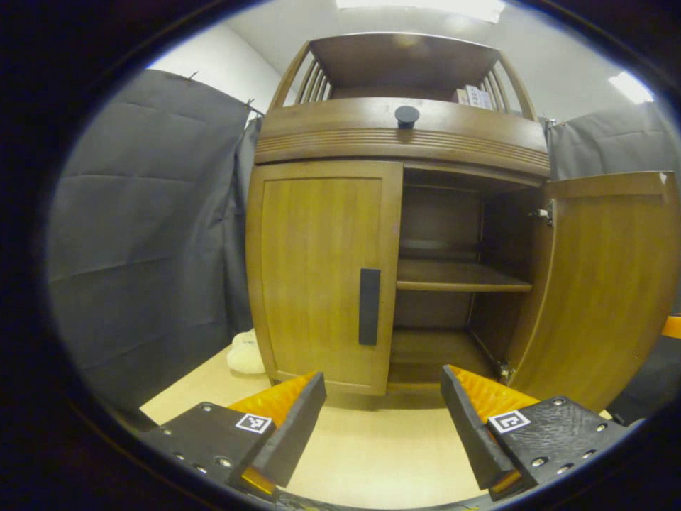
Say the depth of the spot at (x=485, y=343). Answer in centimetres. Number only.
55.7
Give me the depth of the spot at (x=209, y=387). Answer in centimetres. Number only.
52.9
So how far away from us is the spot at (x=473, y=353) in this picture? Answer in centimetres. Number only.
56.9
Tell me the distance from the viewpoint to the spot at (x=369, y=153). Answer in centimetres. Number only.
38.5
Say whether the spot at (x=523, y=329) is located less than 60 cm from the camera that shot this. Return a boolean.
true
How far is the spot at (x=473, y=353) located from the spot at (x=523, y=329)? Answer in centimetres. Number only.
27.2
